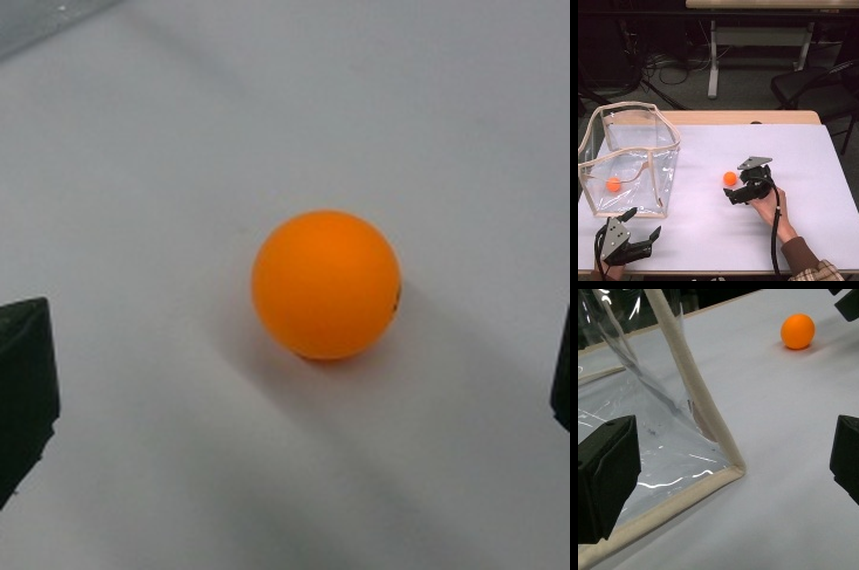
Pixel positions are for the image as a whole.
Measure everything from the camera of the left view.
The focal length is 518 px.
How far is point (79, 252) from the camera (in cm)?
16.8
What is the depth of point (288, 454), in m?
0.14
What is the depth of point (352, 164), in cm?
18.6
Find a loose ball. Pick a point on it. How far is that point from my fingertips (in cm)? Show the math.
Where the fingertips would meet: pixel (300, 314), depth ≈ 11.2 cm
Loose ball: pixel (326, 286), depth ≈ 12.3 cm
Forward = object depth - fingertip depth = 12.3 - 11.2 = 1.1 cm
Right of the fingertips ≈ 0.7 cm
Down from the fingertips ≈ -0.6 cm
Total distance = √(forward² + right² + down²) = √(1.1² + 0.7² + (-0.6)²) = 1.4 cm
